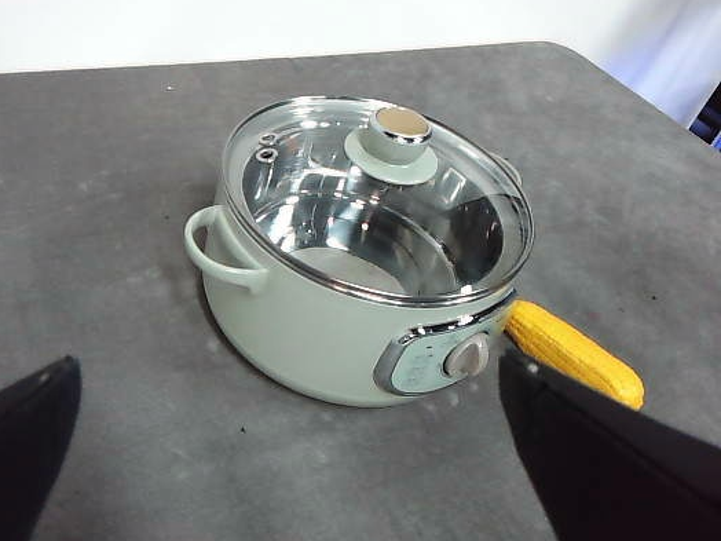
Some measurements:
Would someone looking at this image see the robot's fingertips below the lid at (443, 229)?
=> yes
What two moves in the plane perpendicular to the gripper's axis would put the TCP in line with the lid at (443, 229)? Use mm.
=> right by 136 and down by 107
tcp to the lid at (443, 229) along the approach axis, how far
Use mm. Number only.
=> 411
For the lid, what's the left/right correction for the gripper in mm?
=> right by 136
